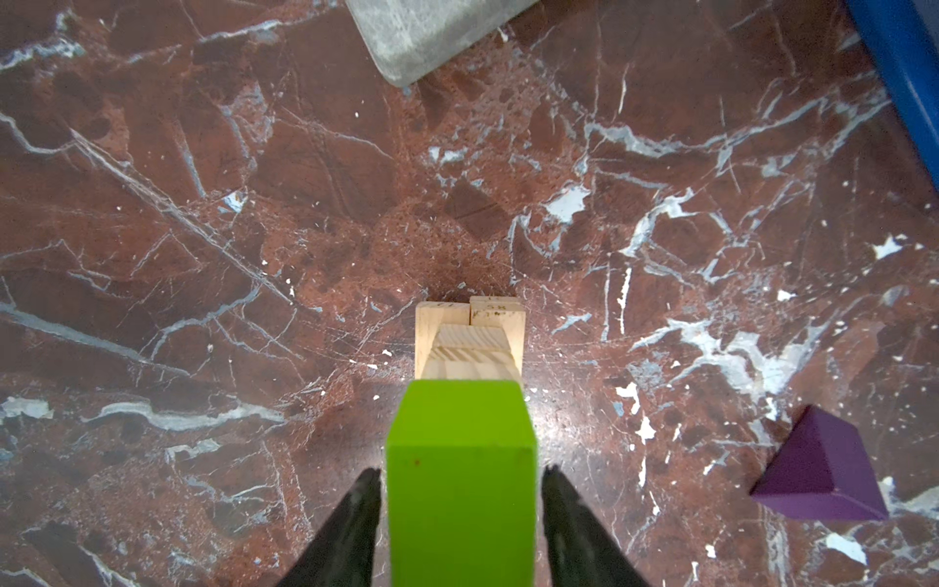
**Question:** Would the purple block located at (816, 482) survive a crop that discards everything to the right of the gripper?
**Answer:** no

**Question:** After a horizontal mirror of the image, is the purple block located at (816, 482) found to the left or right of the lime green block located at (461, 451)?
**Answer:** left

